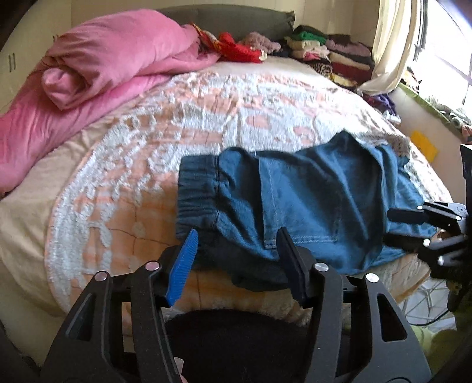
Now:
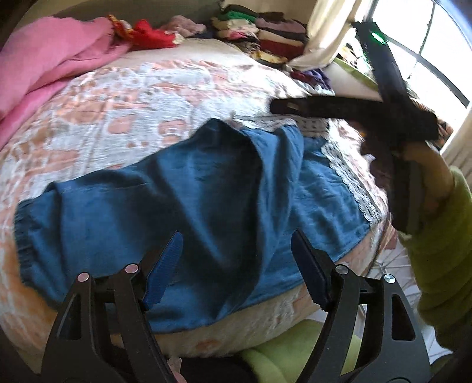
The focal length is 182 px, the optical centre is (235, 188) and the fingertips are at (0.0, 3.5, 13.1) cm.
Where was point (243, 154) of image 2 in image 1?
[365, 161]
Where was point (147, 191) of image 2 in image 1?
[318, 172]
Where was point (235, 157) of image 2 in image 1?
[360, 161]
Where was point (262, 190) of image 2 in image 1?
[382, 186]
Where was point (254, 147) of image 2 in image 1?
[373, 157]
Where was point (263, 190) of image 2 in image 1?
[382, 187]
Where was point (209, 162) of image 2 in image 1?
[345, 162]
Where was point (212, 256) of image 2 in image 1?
[360, 226]
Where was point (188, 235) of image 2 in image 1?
[347, 208]
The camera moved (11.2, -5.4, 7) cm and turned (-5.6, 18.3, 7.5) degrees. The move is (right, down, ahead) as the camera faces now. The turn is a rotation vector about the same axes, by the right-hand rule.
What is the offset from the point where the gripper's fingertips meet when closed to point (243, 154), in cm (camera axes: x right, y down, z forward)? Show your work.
Match in image 1: (365, 161)
Lens distortion: too large to triangulate
Estimated depth ≈ 22.5 cm
Right of the camera = (x - centre x) × depth / focal length = (243 - 235) × 22.5 / 182 = 1.0 cm
Down from the camera = (y - centre y) × depth / focal length = (154 - 188) × 22.5 / 182 = -4.2 cm
From the fingertips = (right, down, depth) - fingertips = (1.0, -4.2, 22.5) - (0.0, 3.5, 13.1) = (1.0, -7.7, 9.4) cm
Would the fingertips close on that exact spot? no
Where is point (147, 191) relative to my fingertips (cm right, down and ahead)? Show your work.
Match in image 1: (318, 172)
Lens distortion: too large to triangulate
Estimated depth ≈ 16.1 cm
Right of the camera ≈ -8.5 cm
Down from the camera ≈ 0.4 cm
From the fingertips = (right, down, depth) - fingertips = (-8.5, 0.4, 16.1) - (0.0, 3.5, 13.1) = (-8.5, -3.1, 3.0) cm
Would the fingertips close on that exact spot? no
